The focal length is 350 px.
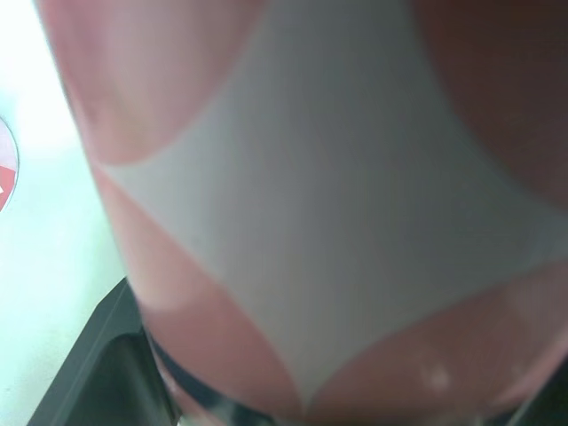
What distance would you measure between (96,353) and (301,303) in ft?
0.129

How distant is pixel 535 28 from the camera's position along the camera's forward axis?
1.62 inches

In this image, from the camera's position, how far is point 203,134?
4.9 cm

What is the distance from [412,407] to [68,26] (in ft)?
0.273

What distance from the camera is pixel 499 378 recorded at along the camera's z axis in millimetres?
60

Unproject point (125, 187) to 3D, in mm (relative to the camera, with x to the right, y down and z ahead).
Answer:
(-26, -4, 57)

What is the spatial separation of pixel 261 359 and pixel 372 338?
0.064ft

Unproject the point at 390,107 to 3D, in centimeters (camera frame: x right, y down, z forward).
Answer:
(1.4, -1.3, 4.4)

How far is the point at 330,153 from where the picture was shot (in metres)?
0.047

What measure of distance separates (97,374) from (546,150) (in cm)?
8.1

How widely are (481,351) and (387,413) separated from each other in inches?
0.78

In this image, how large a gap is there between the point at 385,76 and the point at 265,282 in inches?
1.33

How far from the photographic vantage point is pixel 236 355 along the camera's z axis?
62 mm

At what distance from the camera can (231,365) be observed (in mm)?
63

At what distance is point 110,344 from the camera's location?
0.064 m

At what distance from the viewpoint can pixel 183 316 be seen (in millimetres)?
62

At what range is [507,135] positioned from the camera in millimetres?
47

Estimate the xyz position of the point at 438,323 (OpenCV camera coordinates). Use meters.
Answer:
(0.025, 0.018, 0.055)
